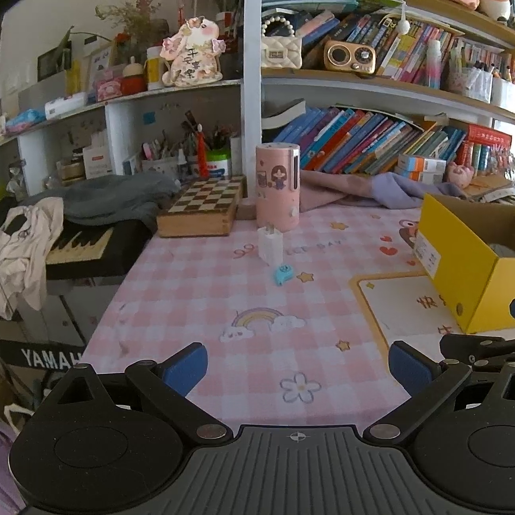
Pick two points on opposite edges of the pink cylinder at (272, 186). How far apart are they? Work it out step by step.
Actual size ≈ 7.9 cm
Edges: (256, 187), (299, 186)
Apparent size = √((299 − 256)² + (187 − 186)²) = 43 px
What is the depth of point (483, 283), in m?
0.304
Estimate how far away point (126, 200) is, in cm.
55.2
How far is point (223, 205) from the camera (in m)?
0.554
